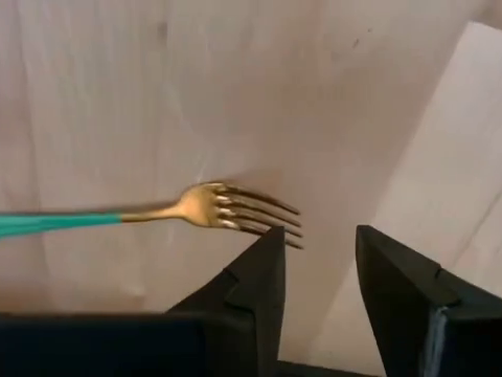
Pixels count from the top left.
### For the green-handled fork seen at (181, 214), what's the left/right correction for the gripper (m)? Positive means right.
-0.057

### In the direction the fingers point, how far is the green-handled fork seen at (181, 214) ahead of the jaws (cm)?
3.8

